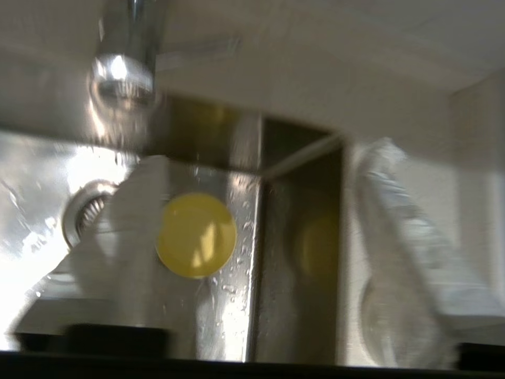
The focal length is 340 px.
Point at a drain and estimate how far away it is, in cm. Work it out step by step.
Position in the image: (87, 203)
Edge pixels: (64, 236), (103, 180)
Size in pixels = √((103 − 64)² + (236 − 180)²) = 68 px
Physical size ≈ 9.6 cm
Depth = focal length × physical size / size in pixels = 340 × 9.6 / 68 = 48.0 cm
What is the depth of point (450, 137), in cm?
44.7
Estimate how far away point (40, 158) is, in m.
0.49
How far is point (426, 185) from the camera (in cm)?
42.5
